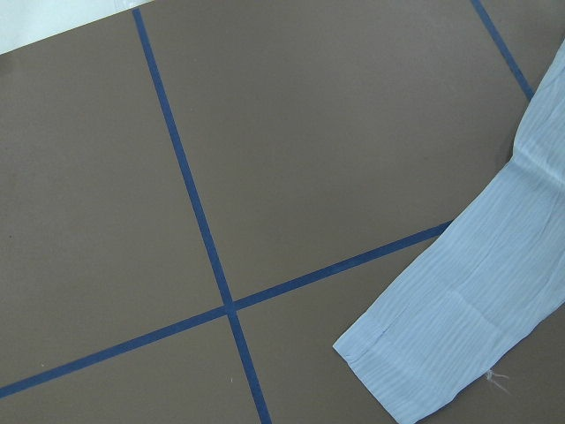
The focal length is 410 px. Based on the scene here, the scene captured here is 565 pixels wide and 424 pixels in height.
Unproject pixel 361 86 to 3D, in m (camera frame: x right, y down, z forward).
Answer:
(0.093, -0.152, 0.486)

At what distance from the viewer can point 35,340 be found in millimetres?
433

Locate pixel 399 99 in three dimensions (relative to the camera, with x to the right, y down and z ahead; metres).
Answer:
(0.136, -0.134, 0.479)

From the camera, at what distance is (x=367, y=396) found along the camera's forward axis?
1.322 ft

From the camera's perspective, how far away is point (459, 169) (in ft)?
1.491

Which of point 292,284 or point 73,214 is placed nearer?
point 292,284

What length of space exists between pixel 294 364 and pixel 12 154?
0.408 m

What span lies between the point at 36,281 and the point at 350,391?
13.91 inches

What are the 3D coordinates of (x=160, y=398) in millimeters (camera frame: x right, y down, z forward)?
(-123, 185, 412)

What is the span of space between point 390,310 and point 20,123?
1.588ft

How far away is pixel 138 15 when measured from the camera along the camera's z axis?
52.8cm

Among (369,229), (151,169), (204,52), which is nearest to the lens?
(369,229)

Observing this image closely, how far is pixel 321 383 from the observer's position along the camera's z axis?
40.8cm

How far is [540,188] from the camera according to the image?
44.3 cm

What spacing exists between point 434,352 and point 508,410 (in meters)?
0.085

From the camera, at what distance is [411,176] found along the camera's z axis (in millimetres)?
455

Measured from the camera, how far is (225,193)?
0.462m

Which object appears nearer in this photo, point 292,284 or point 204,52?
point 292,284

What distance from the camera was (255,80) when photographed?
49.5cm

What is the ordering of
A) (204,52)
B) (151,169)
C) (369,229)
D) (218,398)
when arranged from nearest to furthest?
(218,398) → (369,229) → (151,169) → (204,52)

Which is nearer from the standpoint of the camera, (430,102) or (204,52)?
(430,102)

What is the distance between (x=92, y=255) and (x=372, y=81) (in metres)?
0.377

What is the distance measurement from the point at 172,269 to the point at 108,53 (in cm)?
29.0
